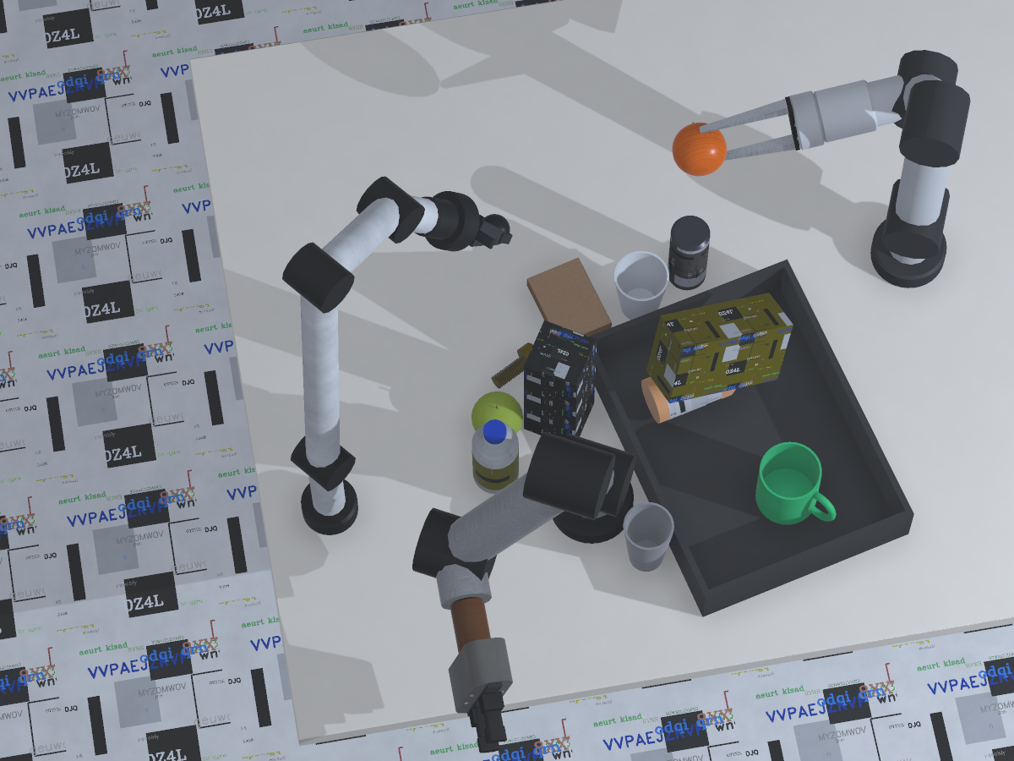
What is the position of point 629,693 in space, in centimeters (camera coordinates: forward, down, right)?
(547.7, 48.1, 18.8)

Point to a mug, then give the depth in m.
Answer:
(791, 484), 4.768 m

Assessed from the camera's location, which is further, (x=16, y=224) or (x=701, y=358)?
(x=16, y=224)

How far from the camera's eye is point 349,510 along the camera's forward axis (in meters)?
4.728

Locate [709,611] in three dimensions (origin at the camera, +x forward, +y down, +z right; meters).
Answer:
(4.694, 0.304, 0.266)

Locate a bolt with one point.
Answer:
[513, 367]

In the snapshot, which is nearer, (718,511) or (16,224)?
(718,511)

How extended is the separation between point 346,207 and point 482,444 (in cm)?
46.5

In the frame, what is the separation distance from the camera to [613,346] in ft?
15.826

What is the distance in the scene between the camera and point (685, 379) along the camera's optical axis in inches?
184.04

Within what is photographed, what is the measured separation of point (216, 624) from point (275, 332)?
0.804m

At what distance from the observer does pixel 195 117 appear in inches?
231.05

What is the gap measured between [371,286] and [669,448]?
47.2cm

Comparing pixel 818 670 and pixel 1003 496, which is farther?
pixel 818 670

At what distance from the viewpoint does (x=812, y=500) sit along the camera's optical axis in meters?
4.704

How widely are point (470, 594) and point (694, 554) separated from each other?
1.165 ft

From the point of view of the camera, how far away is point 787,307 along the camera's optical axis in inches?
191.91

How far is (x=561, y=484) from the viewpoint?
4.362 metres

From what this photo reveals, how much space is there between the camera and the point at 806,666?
5.492 m
